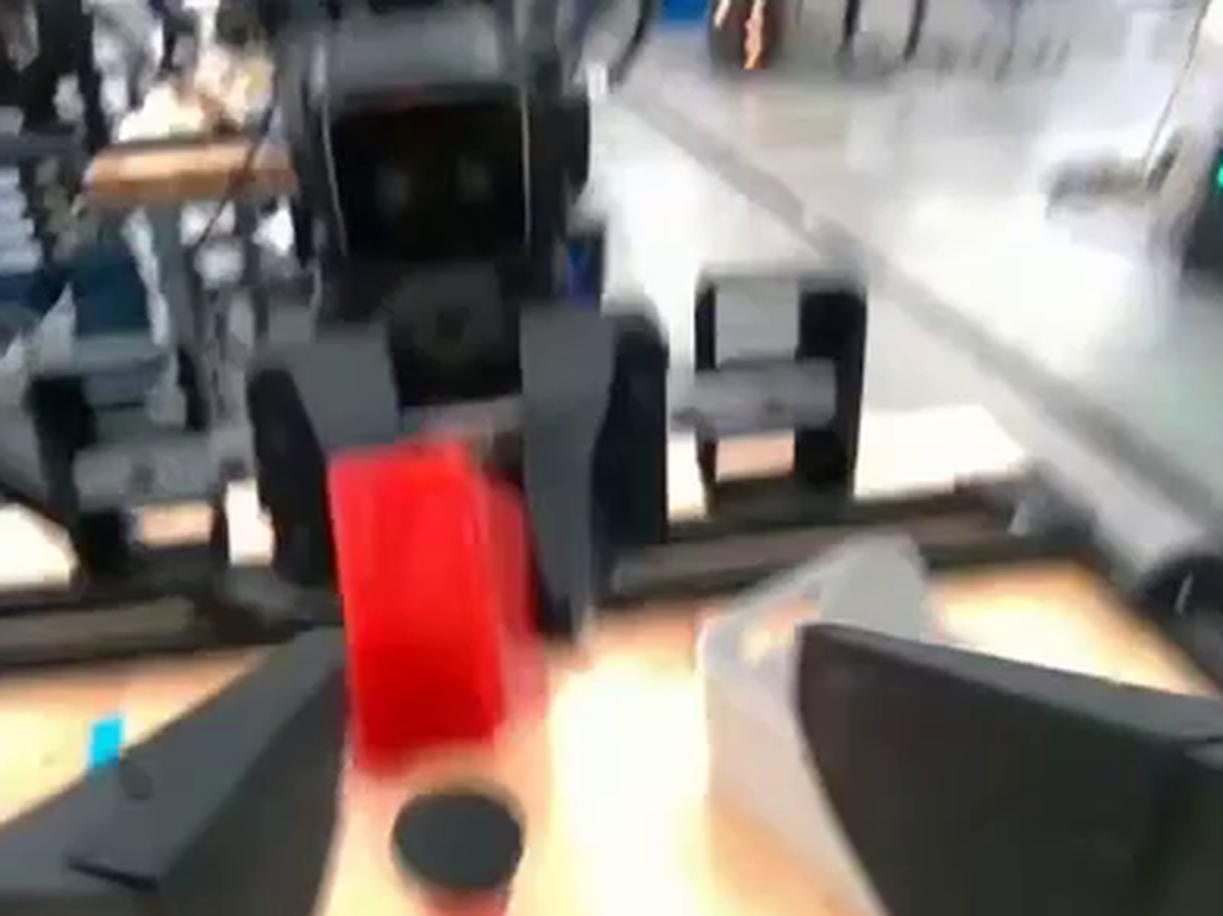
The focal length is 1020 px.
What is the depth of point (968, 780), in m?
0.075
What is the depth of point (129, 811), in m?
0.066
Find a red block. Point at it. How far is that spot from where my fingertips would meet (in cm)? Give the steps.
Where the fingertips would meet: at (588, 675), depth ~ 10.9 cm
Red block: at (426, 520), depth ~ 11.5 cm
Ahead = object depth - fingertip depth = 11.5 - 10.9 = 0.6 cm
Right of the fingertips ~ -1.8 cm
Down from the fingertips ~ -1.6 cm
Straight-line distance = sqrt(ahead**2 + right**2 + down**2) = sqrt(0.6**2 + (-1.8)**2 + (-1.6)**2) = 2.5 cm
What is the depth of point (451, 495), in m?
0.115
